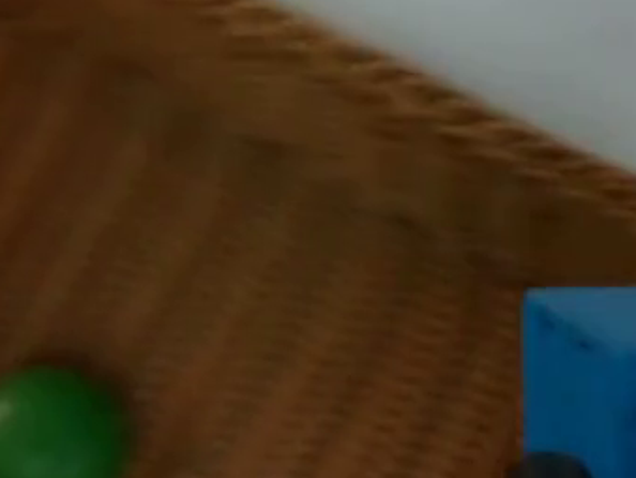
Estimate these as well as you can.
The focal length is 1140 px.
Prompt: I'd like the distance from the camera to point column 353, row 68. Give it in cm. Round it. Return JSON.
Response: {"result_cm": 31}

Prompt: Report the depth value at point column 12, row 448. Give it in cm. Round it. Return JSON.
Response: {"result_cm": 31}

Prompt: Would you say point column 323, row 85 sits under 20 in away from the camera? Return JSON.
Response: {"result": true}

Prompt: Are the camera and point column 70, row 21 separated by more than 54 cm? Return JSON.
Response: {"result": false}

